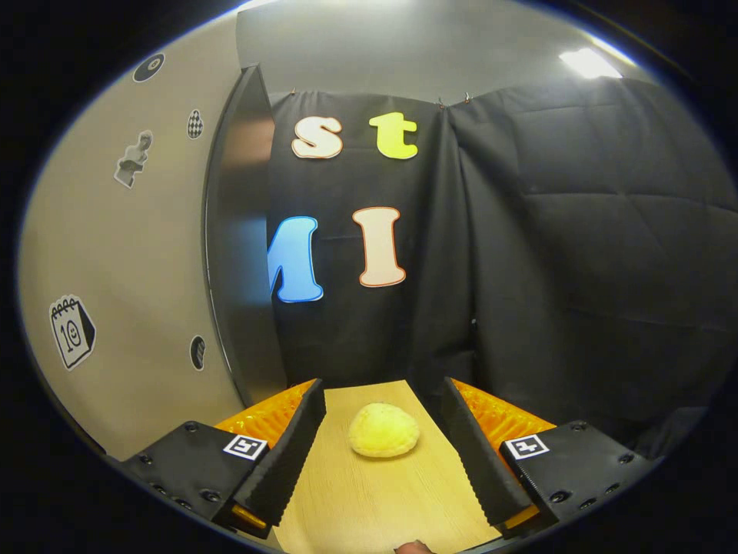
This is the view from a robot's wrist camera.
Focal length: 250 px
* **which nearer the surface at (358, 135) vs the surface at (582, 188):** the surface at (582, 188)
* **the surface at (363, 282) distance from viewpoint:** 80.3 cm
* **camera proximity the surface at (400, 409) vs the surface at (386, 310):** the surface at (400, 409)
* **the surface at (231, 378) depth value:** 29.1 cm
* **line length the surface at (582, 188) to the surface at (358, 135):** 81.5 cm
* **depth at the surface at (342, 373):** 80.4 cm
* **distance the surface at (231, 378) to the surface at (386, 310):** 59.7 cm
